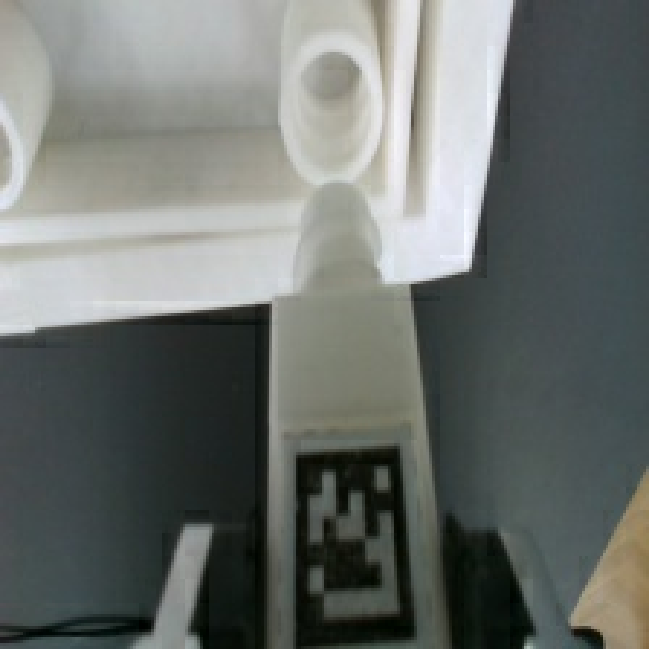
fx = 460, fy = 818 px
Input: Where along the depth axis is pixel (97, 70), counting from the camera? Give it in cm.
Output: 16.5 centimeters
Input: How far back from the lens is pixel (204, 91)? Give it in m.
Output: 0.171 meters
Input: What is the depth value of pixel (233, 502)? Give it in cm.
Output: 29.6 centimeters
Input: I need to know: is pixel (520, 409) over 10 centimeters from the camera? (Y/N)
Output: Y
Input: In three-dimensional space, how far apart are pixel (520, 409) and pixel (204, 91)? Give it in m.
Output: 0.201 meters
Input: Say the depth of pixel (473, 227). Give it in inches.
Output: 6.7 inches
